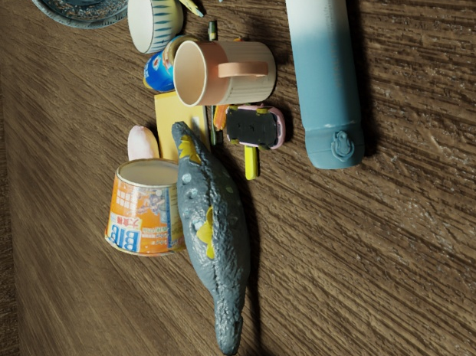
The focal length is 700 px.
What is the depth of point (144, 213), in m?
1.073
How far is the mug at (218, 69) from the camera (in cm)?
87.8
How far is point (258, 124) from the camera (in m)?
0.890
